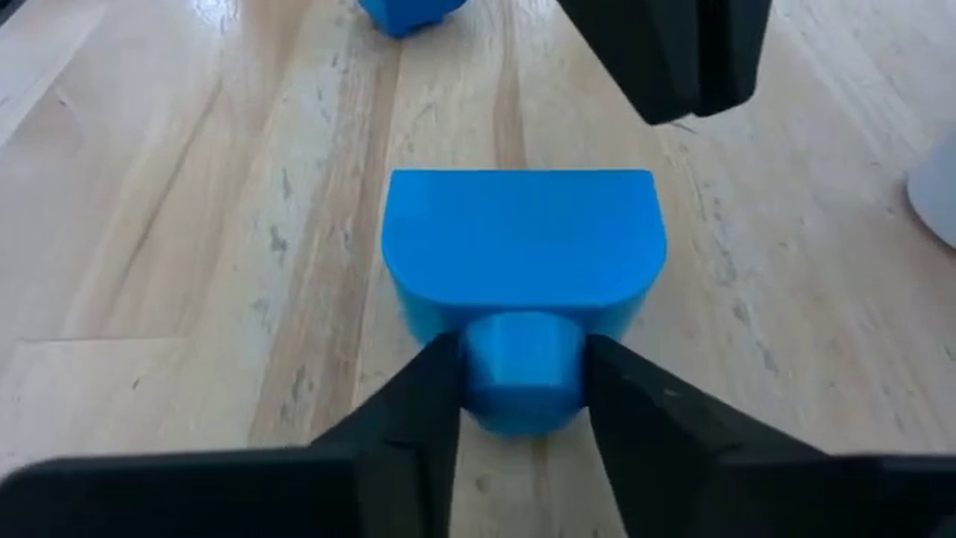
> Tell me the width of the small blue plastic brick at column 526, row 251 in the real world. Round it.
5 cm.
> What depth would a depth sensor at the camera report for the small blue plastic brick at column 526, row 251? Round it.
10 cm.
